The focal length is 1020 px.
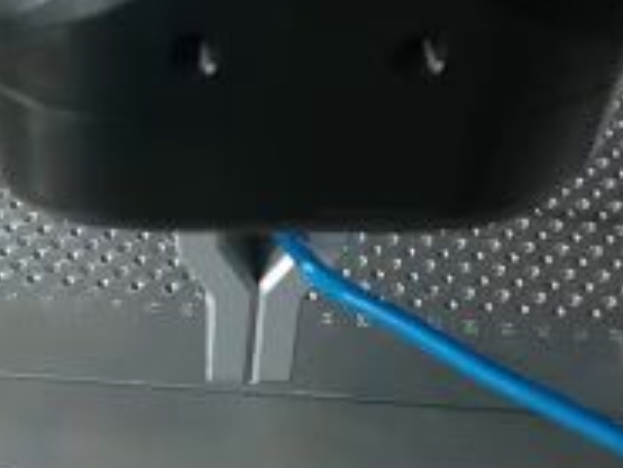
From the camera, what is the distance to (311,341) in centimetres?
56.6

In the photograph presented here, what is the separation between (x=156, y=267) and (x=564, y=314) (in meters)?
0.233

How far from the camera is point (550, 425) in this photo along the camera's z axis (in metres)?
0.547

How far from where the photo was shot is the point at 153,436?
1.667 ft

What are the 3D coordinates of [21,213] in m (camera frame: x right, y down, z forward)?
(-0.176, -0.013, 0.609)

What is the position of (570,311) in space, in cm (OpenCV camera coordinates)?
(14.6, 4.5, 60.5)

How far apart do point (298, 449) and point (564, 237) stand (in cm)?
23.1

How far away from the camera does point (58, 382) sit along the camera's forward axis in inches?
20.63

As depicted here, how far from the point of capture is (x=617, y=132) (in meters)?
0.724

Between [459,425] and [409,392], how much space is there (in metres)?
0.031

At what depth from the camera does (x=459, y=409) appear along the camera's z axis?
546 millimetres

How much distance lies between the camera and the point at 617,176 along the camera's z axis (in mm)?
692

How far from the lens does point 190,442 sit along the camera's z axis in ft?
1.670

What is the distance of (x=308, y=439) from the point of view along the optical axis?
52.0cm

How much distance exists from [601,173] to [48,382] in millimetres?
381

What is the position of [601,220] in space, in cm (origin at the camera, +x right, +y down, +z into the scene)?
(17.6, -0.7, 66.1)
